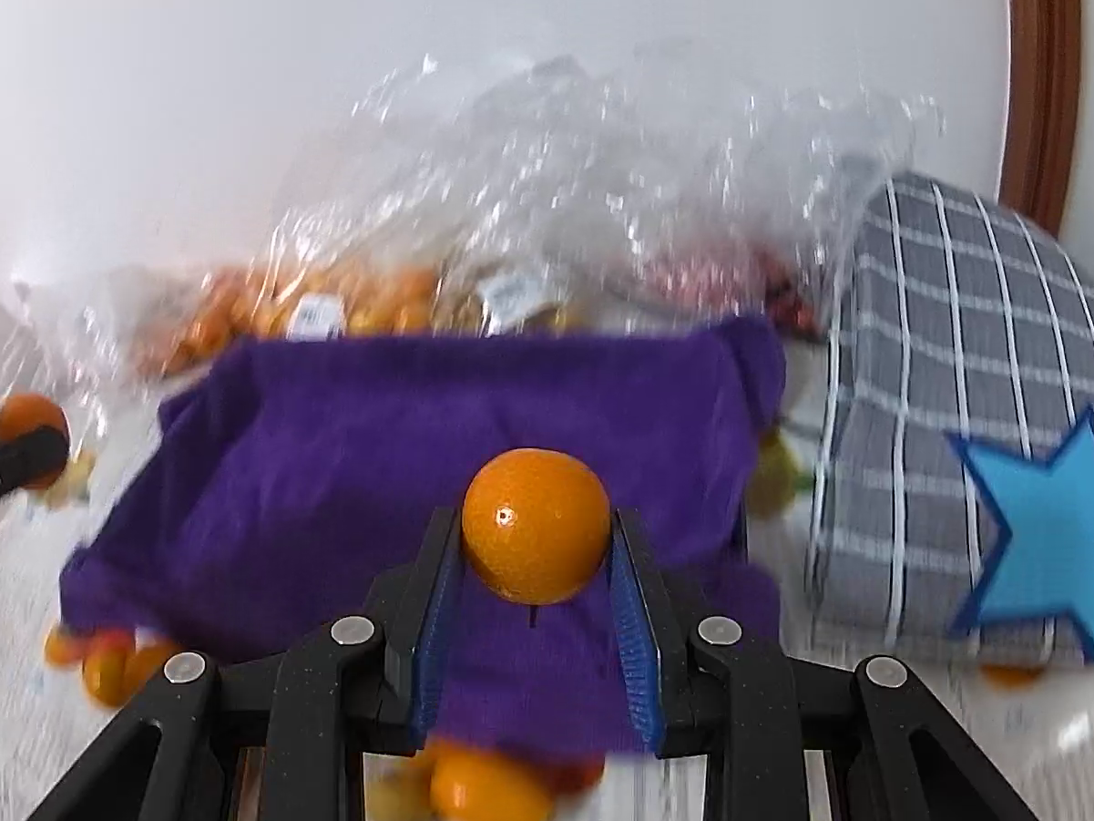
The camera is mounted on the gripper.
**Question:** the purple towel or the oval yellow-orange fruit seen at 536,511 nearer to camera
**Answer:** the oval yellow-orange fruit

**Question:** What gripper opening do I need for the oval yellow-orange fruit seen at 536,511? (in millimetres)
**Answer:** 29 millimetres

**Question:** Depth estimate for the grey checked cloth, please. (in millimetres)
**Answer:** 253 millimetres

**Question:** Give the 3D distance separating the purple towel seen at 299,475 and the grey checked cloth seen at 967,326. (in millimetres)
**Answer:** 403 millimetres

